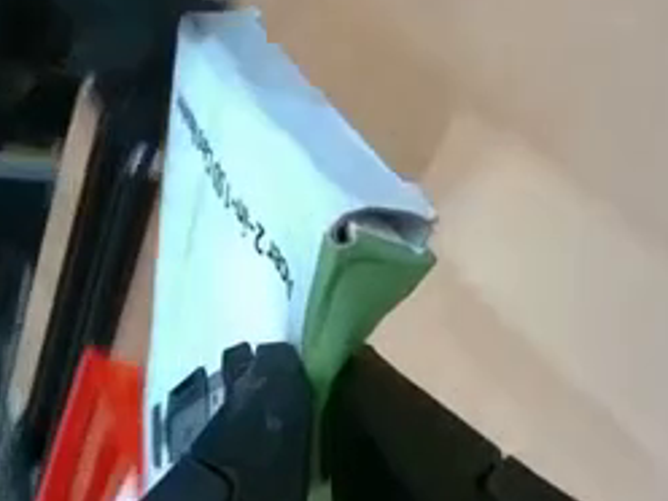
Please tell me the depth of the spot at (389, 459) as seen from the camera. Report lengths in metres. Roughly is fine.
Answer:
0.08 metres from the camera.
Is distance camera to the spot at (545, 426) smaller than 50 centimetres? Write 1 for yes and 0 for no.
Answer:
1
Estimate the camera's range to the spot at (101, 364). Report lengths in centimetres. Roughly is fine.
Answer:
Roughly 43 centimetres.
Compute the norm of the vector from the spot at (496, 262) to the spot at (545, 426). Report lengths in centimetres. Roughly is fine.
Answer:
Approximately 5 centimetres.
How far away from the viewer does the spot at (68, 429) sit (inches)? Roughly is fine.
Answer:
The depth is 18 inches.
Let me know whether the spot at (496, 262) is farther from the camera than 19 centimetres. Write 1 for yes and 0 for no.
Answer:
1
